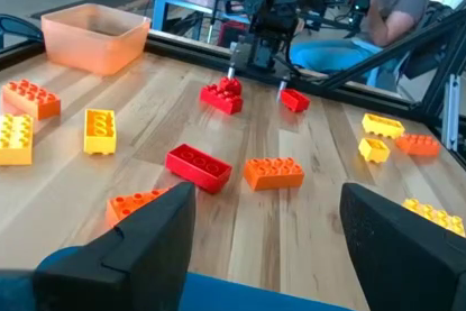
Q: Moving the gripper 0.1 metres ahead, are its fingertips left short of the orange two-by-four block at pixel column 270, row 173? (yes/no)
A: Yes.
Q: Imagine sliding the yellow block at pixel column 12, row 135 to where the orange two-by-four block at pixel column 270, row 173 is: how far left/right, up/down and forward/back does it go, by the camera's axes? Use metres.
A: 0.255 right, 0.042 down and 0.051 forward
